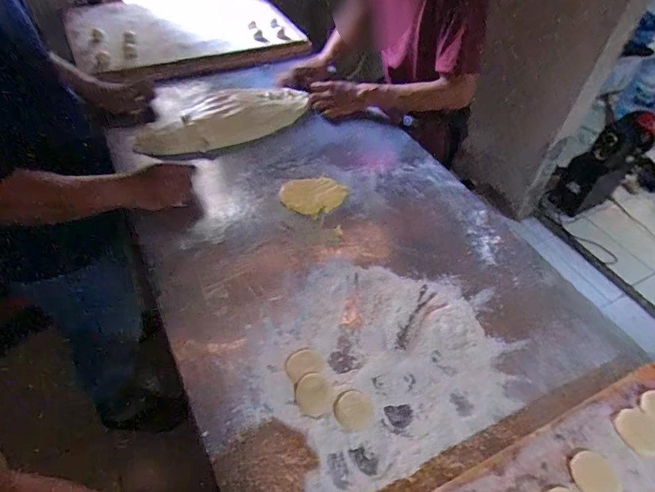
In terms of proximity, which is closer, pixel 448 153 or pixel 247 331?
pixel 247 331

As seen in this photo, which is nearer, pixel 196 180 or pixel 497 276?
pixel 497 276

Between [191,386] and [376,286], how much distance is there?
319 millimetres

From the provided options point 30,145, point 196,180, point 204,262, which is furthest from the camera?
point 30,145

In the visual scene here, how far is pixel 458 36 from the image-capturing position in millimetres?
909

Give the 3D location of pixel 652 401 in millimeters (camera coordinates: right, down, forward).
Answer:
(428, 205, 554)

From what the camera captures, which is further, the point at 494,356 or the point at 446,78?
the point at 446,78

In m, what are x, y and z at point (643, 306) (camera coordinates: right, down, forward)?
(1.398, 0.269, 1.856)

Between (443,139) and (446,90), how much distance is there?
0.610 ft

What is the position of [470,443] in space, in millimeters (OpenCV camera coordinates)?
(184, 253, 539)

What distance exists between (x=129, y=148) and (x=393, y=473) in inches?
35.33

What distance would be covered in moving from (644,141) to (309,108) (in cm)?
184.8

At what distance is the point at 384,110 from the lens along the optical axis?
1.087m

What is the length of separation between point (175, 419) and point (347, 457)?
0.226m

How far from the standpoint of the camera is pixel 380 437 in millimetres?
538

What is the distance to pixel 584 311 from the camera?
27.54 inches

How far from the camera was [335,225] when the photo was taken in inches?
31.10

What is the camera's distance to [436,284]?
2.326ft

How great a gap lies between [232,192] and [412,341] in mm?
457

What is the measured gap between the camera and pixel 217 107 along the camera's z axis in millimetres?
1057

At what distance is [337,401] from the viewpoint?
0.554m

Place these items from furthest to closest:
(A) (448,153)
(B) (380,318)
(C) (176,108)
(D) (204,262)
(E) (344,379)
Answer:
(A) (448,153)
(C) (176,108)
(D) (204,262)
(B) (380,318)
(E) (344,379)

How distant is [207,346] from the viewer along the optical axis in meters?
0.617
